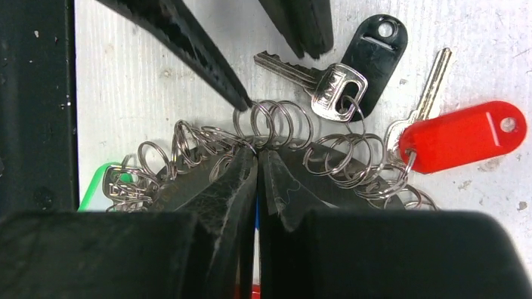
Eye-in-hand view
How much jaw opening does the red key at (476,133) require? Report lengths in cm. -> Approximately 2 cm.
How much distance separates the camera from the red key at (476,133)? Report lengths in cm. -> 13 cm, roughly.
